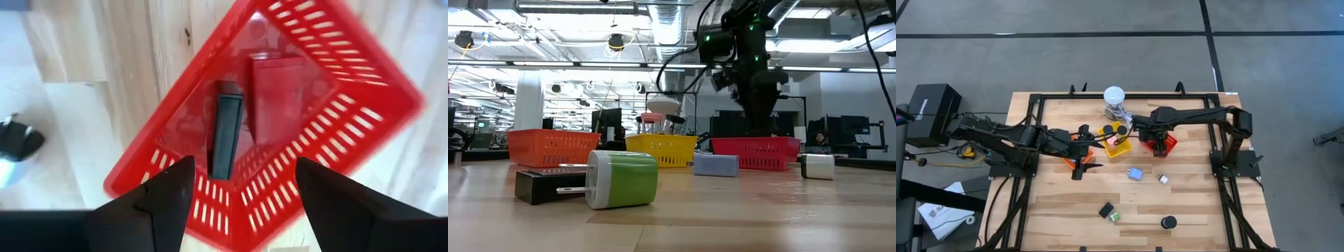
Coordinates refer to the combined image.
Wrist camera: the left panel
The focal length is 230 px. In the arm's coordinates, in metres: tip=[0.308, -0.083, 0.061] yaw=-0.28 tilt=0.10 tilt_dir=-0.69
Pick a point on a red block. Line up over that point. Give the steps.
Red block: at (276, 98)
Spot straight below the gripper: (236, 134)
Gap right in the image ≈ 0.030 m
Gap up in the image ≈ 0.018 m
Image right, in the arm's axes = (cos(yaw), sin(yaw)) = (cos(-0.28), sin(-0.28)) = (0.961, -0.276)
Image up, in the arm's axes = (-sin(yaw), cos(yaw)) = (0.276, 0.961)
Move = gap right * image right + gap up * image up = 0.030 * (0.961, -0.276) + 0.018 * (0.276, 0.961) = (0.034, 0.009) m
New position = tip + move = (0.308, -0.083) + (0.034, 0.009) = (0.342, -0.074) m
Length of the move = sqrt(0.034^2 + 0.009^2) = 0.035 m
Already lined up (within 0.02 m)? 0.035 >= 0.02, so no
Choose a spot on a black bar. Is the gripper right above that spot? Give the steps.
Black bar: at (225, 136)
Spot straight below the gripper: (236, 134)
Gap right in the image ≈ -0.006 m
Gap up in the image ≈ -0.001 m
Image right, in the arm's axes = (cos(yaw), sin(yaw)) = (cos(-0.28), sin(-0.28)) = (0.961, -0.276)
Image up, in the arm's axes = (-sin(yaw), cos(yaw)) = (0.276, 0.961)
Move = gap right * image right + gap up * image up = -0.006 * (0.961, -0.276) + (-0.001) * (0.276, 0.961) = (-0.006, 0.001) m
New position = tip + move = (0.308, -0.083) + (-0.006, 0.001) = (0.302, -0.082) m
Length of the move = sqrt((-0.006)^2 + 0.001^2) = 0.006 m
Lined up (within 0.02 m)? 0.006 < 0.02, so yes
